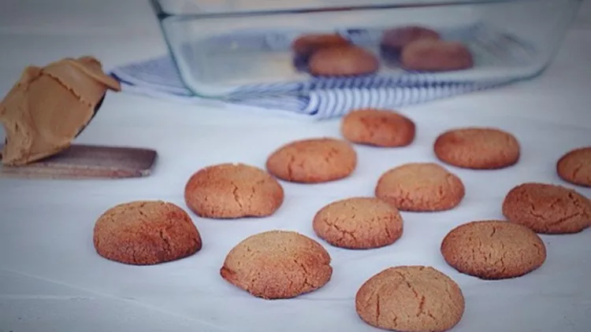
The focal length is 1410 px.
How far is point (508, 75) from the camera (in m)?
0.992
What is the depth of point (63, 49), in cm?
114.1
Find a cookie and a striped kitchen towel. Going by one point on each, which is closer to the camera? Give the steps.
Cookie: at (277, 265), depth ≈ 70.1 cm
Striped kitchen towel: at (309, 90), depth ≈ 96.0 cm
Compare the depths: 70.1 < 96.0
Answer: cookie
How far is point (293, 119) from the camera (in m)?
0.934
